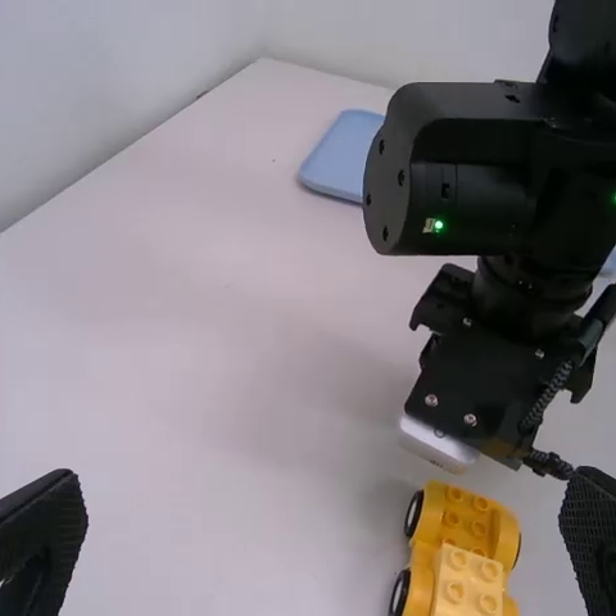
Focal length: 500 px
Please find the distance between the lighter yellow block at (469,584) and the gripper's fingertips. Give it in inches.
Around 7.6 in
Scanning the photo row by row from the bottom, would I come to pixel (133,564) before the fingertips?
Yes
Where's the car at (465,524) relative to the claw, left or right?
Right
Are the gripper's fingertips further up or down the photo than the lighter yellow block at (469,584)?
Up
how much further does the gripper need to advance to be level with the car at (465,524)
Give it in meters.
Around 0.135 m
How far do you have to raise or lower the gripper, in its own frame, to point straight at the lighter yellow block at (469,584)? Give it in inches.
6.1 in down
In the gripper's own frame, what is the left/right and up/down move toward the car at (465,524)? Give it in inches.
3.2 in right; 6.4 in down
